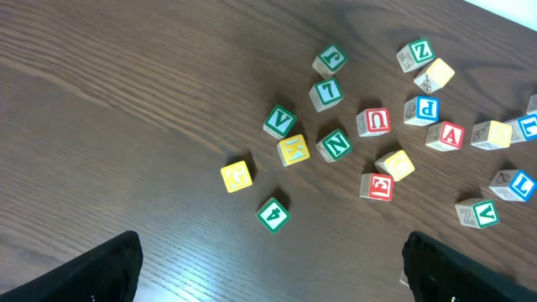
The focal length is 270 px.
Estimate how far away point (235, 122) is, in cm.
35.6
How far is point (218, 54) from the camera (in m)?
0.366
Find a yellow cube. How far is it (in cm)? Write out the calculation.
Pixel: (236, 174)
Opposite edges: (224, 181), (249, 172)
Apparent span = √((249 − 224)² + (181 − 172)²) = 27 px
True span ≈ 3.0 cm
Distance = focal length × true span ÷ apparent span = 270 × 3.0 ÷ 27 = 30.0 cm
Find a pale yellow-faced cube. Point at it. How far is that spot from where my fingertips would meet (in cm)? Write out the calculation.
Where the fingertips would meet: pixel (267, 247), depth ≈ 9.5 cm
Pale yellow-faced cube: pixel (394, 164), depth ≈ 33.5 cm
Forward = object depth − fingertip depth = 33.5 − 9.5 = 24.0 cm
Right of the fingertips ≈ 15.4 cm
Down from the fingertips ≈ -1.8 cm
Total distance = √(forward² + right² + down²) = √(24.0² + 15.4² + (-1.8)²) = 28.6 cm
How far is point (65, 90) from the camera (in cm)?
34.5
